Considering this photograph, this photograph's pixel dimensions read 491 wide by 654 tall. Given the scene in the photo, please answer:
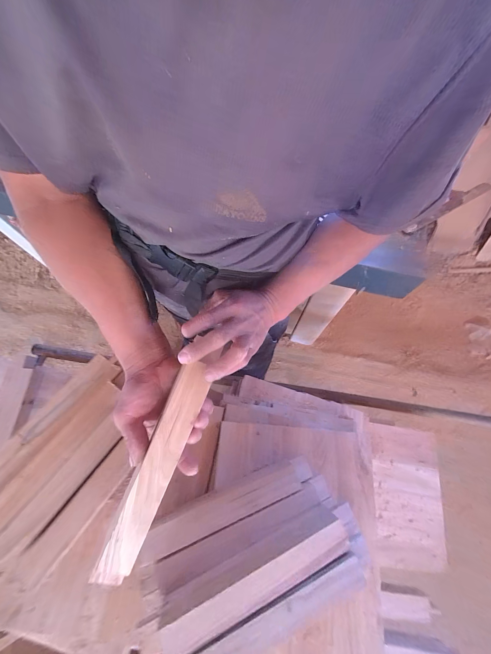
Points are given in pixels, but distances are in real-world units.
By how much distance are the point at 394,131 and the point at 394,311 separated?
1.529 m

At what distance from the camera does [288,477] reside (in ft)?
1.286

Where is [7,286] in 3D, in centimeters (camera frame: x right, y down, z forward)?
(-146.7, -24.9, 148.7)

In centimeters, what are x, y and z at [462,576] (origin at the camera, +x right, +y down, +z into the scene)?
(93.5, 107.4, 103.5)

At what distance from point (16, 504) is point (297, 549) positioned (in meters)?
0.392

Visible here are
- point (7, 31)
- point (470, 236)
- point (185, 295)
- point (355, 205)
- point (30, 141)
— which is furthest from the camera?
point (470, 236)

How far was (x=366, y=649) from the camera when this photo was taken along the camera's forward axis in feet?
1.224

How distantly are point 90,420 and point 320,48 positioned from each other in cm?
48.7

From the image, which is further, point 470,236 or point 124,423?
point 470,236

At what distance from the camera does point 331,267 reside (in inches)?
13.29

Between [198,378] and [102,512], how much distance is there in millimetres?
310

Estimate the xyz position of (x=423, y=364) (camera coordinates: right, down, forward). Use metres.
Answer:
(0.987, 0.210, 1.335)

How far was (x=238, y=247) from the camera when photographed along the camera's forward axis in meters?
0.286

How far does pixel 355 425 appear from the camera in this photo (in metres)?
0.527

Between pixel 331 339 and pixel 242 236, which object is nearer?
pixel 242 236

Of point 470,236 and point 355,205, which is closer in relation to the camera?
point 355,205

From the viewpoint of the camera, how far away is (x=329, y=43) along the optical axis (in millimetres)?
133

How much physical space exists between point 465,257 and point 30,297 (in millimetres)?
2745

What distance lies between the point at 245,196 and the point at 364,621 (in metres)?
0.639

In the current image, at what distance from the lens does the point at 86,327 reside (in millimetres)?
1391

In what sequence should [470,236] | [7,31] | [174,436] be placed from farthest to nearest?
[470,236] > [174,436] > [7,31]

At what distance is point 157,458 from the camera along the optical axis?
0.920 ft

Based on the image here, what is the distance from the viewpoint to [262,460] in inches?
17.01
